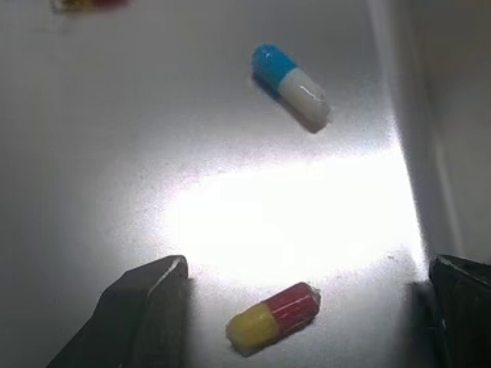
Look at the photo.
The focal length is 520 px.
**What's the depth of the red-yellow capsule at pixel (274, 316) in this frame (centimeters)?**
10.2 centimeters

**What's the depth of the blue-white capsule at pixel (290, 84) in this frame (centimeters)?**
11.7 centimeters

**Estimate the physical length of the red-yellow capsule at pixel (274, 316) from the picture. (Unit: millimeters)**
20 millimeters

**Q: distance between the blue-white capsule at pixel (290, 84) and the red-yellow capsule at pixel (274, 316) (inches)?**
2.0 inches

